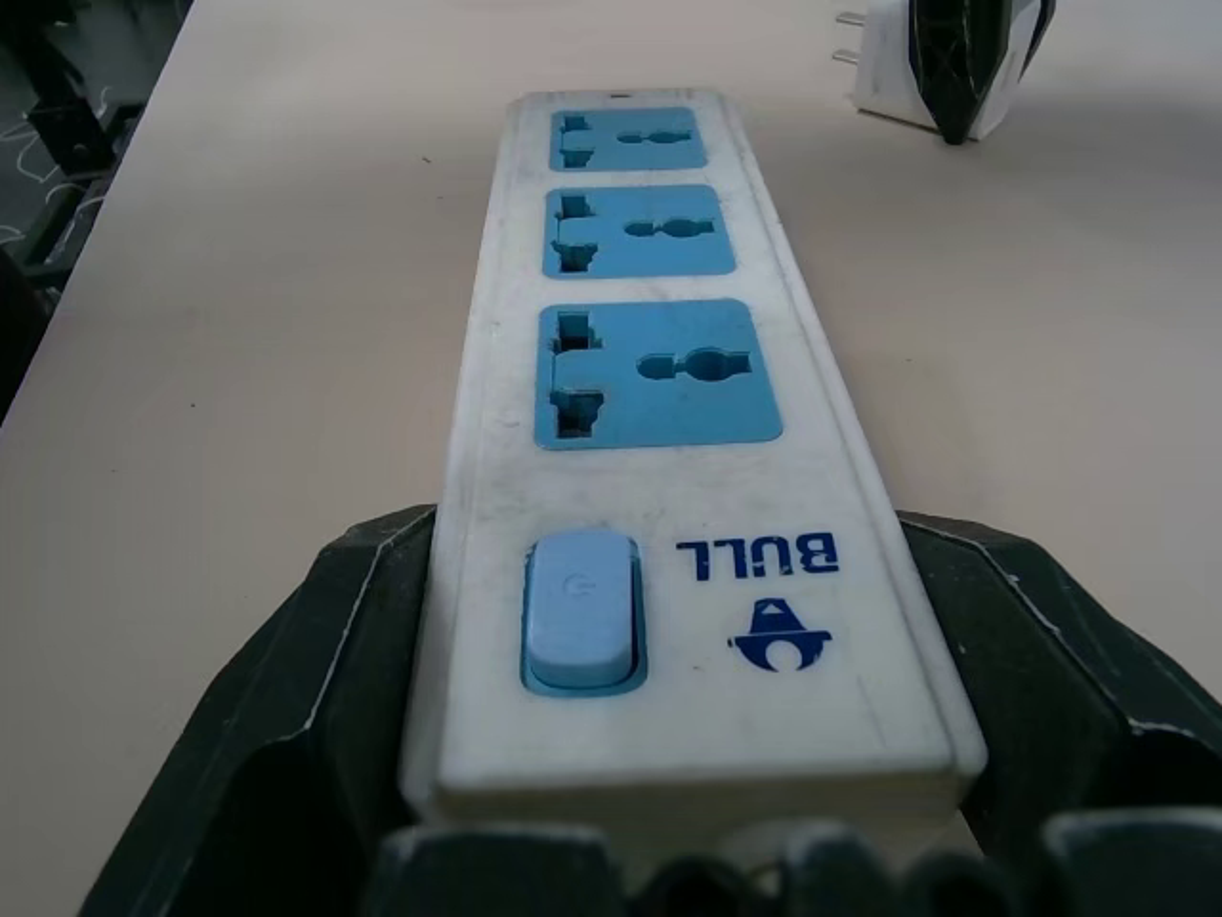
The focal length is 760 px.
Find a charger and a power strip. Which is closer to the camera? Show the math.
Charger: pixel (883, 56), depth: about 22.1 cm
Power strip: pixel (648, 362), depth: about 10.6 cm
Comparison: 10.6 < 22.1
Answer: power strip
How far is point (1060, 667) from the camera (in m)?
0.060
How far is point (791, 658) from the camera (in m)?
0.071
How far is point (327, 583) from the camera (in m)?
0.068
